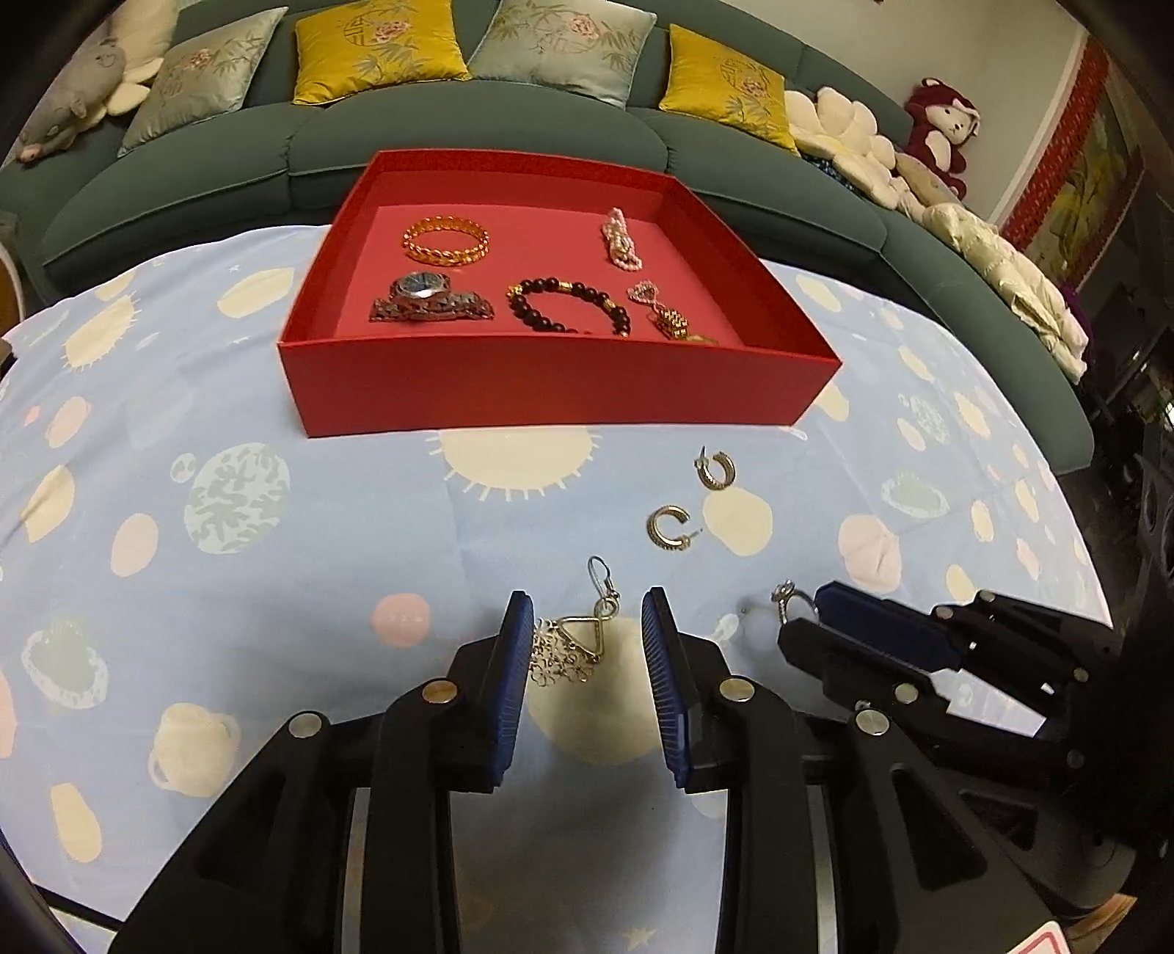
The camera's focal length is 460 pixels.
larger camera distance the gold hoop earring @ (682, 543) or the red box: red box
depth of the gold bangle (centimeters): 23.5
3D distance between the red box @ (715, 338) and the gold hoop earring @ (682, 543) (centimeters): 14.9
